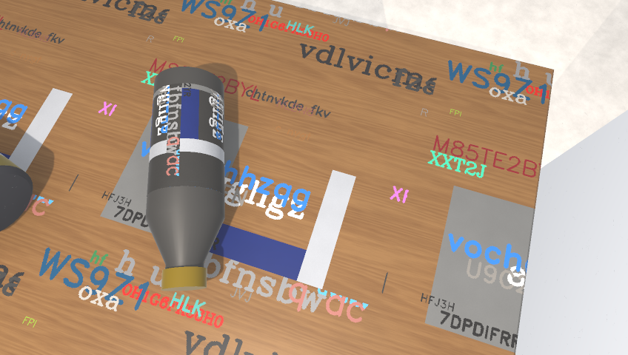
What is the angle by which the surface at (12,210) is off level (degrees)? 90
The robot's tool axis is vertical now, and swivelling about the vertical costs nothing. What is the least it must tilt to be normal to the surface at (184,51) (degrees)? 0
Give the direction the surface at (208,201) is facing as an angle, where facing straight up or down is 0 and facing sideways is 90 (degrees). 50
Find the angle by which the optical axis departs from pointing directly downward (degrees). 20
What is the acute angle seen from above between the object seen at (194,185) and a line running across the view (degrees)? 85
